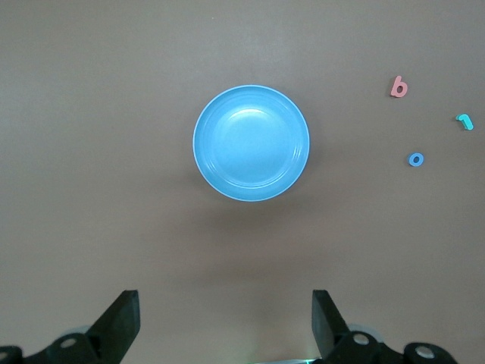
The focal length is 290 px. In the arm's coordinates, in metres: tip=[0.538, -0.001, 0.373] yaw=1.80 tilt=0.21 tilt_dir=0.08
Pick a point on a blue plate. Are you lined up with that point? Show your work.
Blue plate: at (251, 138)
Where the gripper would land: (245, 157)
Offset right in the picture ≈ 0.012 m
Offset up in the picture ≈ 0.035 m
Picture right, in the arm's axes = (cos(yaw), sin(yaw)) = (cos(1.80), sin(1.80)) = (-0.227, 0.974)
Picture up, in the arm's axes = (-sin(yaw), cos(yaw)) = (-0.974, -0.227)
Move = offset right × picture right + offset up × picture up = 0.012 × (-0.227, 0.974) + 0.035 × (-0.974, -0.227) = (-0.037, 0.004) m
Target = tip + move = (0.538, -0.001) + (-0.037, 0.004) = (0.501, 0.003) m
Length of the move = √((-0.037)² + 0.004²) = 0.037 m
Lined up (within 0.02 m)? 0.037 ≥ 0.02, so no
